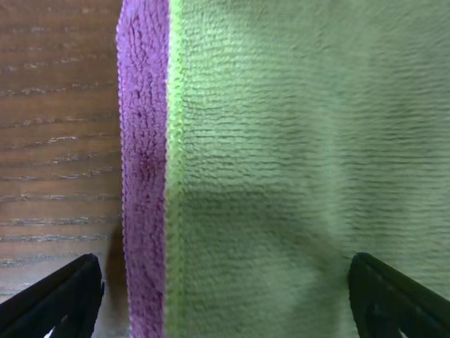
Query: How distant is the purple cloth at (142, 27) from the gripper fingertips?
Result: 87 millimetres
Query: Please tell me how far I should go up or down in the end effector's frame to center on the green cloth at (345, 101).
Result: 50 millimetres up
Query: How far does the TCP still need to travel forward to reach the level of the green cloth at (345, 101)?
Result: 23 millimetres
